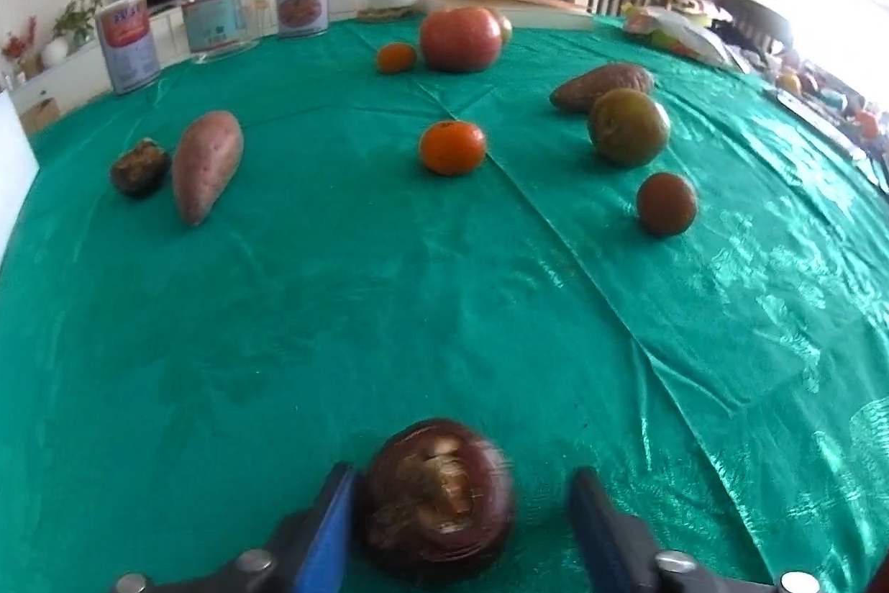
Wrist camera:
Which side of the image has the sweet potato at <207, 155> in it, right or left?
left
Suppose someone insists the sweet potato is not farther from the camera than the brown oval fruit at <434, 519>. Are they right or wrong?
wrong
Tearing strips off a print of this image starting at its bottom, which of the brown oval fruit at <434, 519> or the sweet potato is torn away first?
the brown oval fruit
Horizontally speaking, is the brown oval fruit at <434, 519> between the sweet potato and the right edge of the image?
yes
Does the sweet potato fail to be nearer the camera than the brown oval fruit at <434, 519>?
yes
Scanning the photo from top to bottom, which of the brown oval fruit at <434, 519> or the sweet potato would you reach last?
the brown oval fruit
